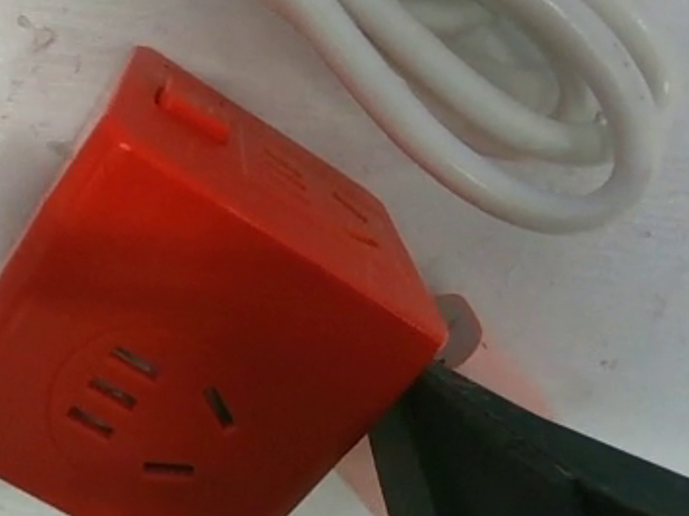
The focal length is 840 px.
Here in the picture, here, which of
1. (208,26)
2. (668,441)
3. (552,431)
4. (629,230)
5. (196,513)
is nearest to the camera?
(552,431)

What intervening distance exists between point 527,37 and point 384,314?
0.185 feet

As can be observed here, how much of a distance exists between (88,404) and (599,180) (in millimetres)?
111

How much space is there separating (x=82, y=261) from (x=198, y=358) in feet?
0.071

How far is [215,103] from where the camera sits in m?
0.147

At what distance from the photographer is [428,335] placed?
0.401 ft

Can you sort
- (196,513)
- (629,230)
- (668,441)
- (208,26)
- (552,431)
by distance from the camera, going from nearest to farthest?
(552,431) → (196,513) → (208,26) → (629,230) → (668,441)

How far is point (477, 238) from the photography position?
18.3 centimetres

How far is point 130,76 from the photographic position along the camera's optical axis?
0.132 metres

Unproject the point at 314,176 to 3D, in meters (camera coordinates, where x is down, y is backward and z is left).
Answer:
(-0.014, -0.149, 0.006)

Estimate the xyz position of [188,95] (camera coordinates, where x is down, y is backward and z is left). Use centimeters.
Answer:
(-2.7, -13.5, 2.5)

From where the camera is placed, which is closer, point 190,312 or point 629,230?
point 190,312

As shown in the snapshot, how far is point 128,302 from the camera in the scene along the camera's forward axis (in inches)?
4.47

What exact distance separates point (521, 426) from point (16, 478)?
0.239 feet

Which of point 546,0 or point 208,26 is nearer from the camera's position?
point 546,0

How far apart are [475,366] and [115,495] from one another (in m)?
0.074

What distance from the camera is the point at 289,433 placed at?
0.411 ft

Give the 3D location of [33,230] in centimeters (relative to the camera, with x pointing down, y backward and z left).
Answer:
(-0.4, -11.0, 4.2)

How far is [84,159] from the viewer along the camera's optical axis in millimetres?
107

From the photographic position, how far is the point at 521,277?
189 mm

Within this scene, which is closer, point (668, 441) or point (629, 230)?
point (629, 230)

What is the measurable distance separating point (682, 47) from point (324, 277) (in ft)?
0.313

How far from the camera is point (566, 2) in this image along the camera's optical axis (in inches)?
5.36
